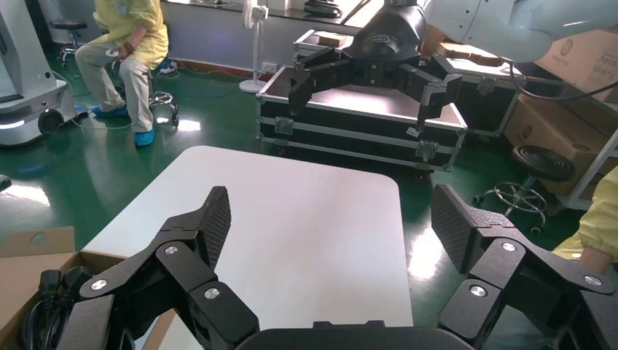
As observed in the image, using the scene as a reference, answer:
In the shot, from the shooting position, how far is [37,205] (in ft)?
5.453

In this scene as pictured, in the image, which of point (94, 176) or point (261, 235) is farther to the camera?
point (94, 176)

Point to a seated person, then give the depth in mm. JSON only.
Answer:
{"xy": [127, 43], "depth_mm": 2076}

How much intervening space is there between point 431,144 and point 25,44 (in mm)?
2532

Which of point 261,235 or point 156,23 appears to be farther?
point 156,23

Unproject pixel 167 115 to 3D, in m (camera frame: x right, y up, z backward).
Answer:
(-1.185, 0.532, -2.647)

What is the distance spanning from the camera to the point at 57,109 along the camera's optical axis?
221.4 centimetres

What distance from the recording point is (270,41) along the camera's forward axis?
10.588 feet

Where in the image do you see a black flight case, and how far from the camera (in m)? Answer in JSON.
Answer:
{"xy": [365, 117], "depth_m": 1.903}

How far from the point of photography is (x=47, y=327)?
0.401m

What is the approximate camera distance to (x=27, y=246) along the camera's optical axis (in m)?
0.509

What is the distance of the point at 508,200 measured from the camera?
2055 mm

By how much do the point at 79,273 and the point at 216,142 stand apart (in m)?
1.932

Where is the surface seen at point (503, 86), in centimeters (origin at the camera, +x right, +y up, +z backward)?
(152.1, 72.4, -246.0)

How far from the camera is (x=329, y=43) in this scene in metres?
2.769

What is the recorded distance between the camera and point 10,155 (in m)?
2.012

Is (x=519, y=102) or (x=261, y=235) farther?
(x=519, y=102)

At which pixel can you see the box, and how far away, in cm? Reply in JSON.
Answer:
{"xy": [29, 262], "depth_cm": 48.9}

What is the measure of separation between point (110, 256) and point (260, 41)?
306.6cm

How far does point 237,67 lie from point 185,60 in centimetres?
61.3
